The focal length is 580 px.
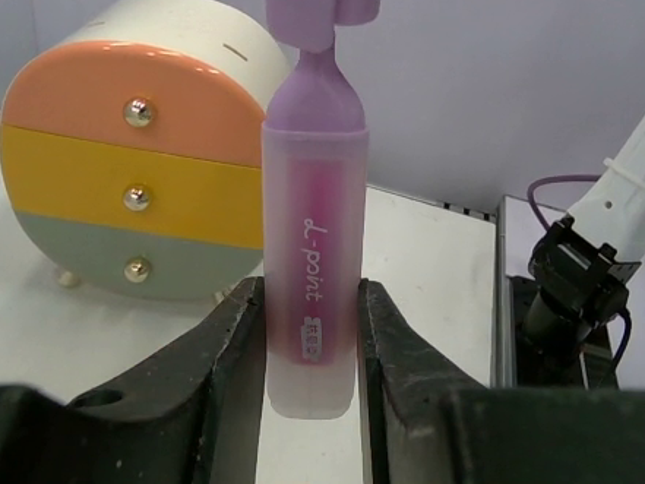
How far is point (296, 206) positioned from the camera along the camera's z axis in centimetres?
12.9

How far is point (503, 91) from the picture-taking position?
2.479 feet

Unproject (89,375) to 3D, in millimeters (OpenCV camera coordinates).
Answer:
(-194, 111, 484)

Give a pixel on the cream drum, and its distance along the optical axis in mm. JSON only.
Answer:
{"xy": [221, 34], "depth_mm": 477}

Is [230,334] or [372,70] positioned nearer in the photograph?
[230,334]

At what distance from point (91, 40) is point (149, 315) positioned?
254 mm

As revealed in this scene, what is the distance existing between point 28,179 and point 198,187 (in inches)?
5.45

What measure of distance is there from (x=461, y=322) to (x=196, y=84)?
37.1cm

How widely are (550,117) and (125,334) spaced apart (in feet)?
1.95

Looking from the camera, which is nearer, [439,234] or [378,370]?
[378,370]

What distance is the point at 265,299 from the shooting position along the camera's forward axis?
145 mm

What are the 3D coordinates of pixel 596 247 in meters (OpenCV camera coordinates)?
(0.242, 0.005, 0.500)

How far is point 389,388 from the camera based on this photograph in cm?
7.9

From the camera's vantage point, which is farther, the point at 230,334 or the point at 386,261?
the point at 386,261

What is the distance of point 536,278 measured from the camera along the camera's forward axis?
546mm

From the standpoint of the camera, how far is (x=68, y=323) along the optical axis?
521 millimetres

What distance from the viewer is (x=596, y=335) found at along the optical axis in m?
0.61

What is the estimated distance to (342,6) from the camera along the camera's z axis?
104mm
